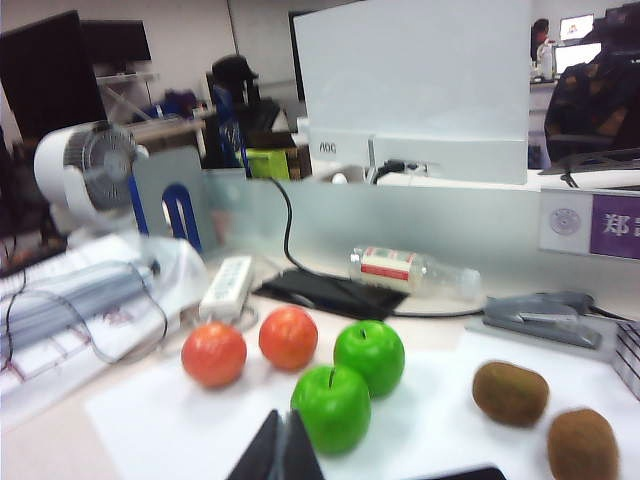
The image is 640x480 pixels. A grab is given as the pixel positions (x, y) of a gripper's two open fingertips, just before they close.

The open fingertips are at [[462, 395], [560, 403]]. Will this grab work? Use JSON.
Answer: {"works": true}

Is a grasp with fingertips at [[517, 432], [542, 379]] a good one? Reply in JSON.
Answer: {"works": true}

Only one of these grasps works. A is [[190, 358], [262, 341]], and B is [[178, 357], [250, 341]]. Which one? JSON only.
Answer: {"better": "B", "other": "finger_hits_object"}

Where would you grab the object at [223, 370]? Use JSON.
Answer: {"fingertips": [[178, 359], [248, 350]]}

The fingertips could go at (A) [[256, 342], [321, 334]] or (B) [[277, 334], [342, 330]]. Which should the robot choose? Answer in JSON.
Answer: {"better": "A", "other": "finger_hits_object"}

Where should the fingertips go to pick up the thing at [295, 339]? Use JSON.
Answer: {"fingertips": [[256, 339], [321, 336]]}

